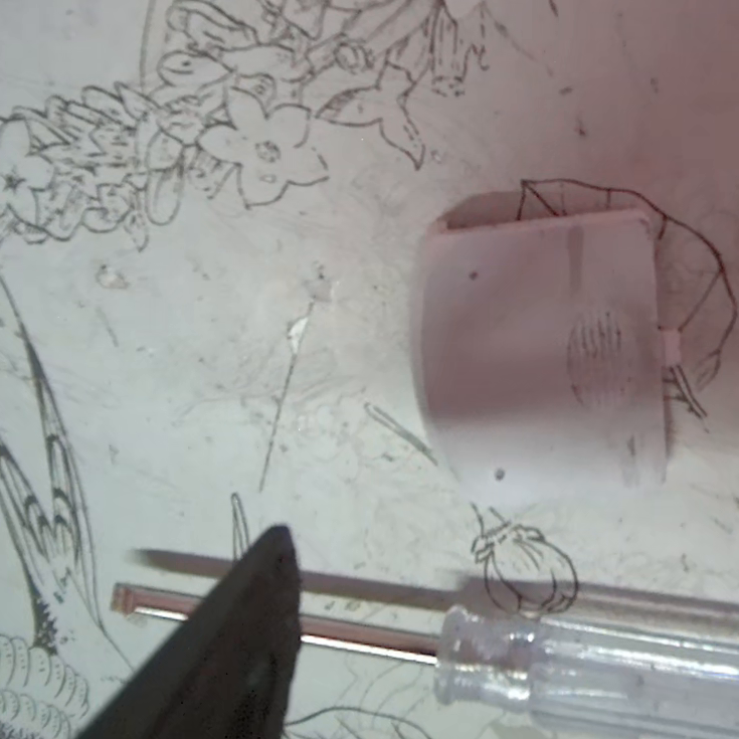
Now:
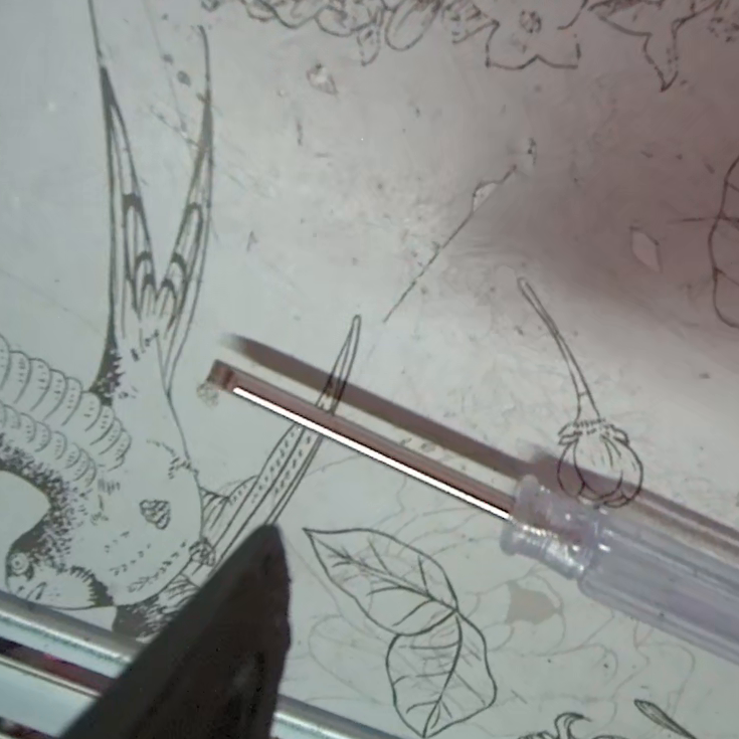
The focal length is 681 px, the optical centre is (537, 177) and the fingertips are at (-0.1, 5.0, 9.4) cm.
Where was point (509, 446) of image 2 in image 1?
[429, 579]
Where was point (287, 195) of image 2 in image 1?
[125, 398]
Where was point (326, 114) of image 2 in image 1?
[127, 308]
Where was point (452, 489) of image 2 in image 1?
[374, 648]
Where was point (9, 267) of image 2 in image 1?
out of view
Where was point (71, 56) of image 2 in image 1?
out of view
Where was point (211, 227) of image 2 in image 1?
[74, 452]
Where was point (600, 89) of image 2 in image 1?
[360, 191]
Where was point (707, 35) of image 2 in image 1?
[435, 98]
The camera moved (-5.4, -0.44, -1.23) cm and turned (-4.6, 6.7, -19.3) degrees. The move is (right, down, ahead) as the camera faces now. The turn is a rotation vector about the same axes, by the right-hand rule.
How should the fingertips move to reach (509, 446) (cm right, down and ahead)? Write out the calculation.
In image 1: (429, 579)
Lens distortion: small
With the camera's turn undone = (429, 579) rotated by (4.6, -6.7, 19.3) degrees = (234, 452)
Disparity in x = 234 − 509 = -275 px
Pixels from centre = 234 − 537 = -303 px
Depth = (focal length × move right − pixels from centre × move ahead) ÷ disparity = (681 × (-5.4) − (-303) × (-1.23)) ÷ (-275) = (-3677.4 − 372.69) ÷ (-275) = -4050.09 ÷ (-275) = 14.7 cm
Right of the camera ≈ -0.6 cm
Down from the camera ≈ 5.4 cm
Offset = (right, down, depth) − fingertips = (-0.6, 5.4, 14.7) − (-0.1, 5.0, 9.4) = (-0.5, 0.4, 5.3) cm
Would the fingertips close on that exact spot? no
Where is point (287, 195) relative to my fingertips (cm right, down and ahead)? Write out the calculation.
In image 1: (125, 398)
Lens distortion: small
With the camera's turn undone = (125, 398) rotated by (4.6, -6.7, 19.3) degrees = (-30, 185)
Disparity in x = -30 − 287 = -317 px
Pixels from centre = -30 − 537 = -567 px
Depth = (focal length × move right − pixels from centre × move ahead) ÷ disparity = (681 × (-5.4) − (-567) × (-1.23)) ÷ (-317) = (-3677.4 − 697.41) ÷ (-317) = -4374.81 ÷ (-317) = 13.8 cm
Right of the camera = (x − centre x) × depth ÷ focal length = (287 − 537) × 13.8 ÷ 681 = -5.1 cm
Down from the camera = (y − centre y) × depth ÷ focal length = (195 − 177) × 13.8 ÷ 681 = 0.4 cm
Offset = (right, down, depth) − fingertips = (-5.1, 0.4, 13.8) − (-0.1, 5.0, 9.4) = (-5.0, -4.6, 4.4) cm
Would the fingertips close on that exact spot? no
